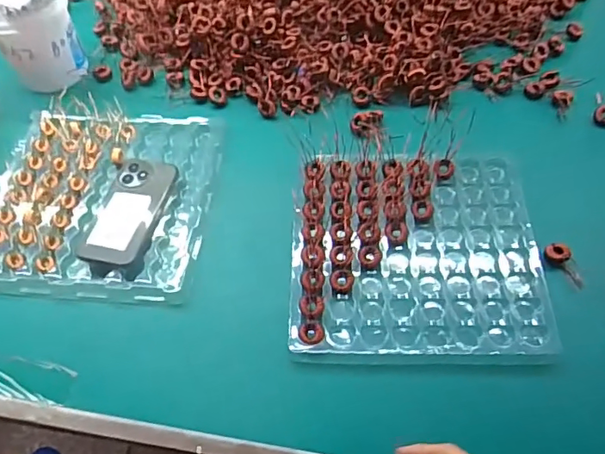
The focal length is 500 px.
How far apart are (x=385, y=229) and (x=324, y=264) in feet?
0.293

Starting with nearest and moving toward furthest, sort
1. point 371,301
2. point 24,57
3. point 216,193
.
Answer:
point 371,301 → point 216,193 → point 24,57

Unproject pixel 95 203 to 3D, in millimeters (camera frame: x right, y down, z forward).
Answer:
(-264, -27, 650)

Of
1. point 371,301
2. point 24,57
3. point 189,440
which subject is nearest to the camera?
point 189,440

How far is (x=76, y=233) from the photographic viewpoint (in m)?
0.621

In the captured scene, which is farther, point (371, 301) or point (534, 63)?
point (534, 63)

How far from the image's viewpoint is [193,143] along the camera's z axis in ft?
2.338

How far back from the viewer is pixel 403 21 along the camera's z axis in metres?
0.762

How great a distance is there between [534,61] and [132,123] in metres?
0.584

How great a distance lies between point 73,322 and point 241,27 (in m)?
0.471

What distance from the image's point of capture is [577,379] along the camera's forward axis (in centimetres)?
58.6

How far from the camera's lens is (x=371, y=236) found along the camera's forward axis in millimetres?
598

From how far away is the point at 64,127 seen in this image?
0.723 m

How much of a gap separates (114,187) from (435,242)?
0.409m

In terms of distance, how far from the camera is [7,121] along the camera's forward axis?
75.2 cm

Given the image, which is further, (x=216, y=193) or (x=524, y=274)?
(x=216, y=193)

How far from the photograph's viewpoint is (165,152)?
709 mm

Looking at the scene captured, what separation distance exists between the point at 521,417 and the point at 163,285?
19.25 inches

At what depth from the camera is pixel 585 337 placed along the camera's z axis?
0.573 meters

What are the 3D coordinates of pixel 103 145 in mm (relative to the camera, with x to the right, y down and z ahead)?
(-273, -109, 707)

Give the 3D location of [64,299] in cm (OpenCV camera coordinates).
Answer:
(-27.4, 8.5, 57.4)

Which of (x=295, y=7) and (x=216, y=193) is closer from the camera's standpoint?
(x=216, y=193)

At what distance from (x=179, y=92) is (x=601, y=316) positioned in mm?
643
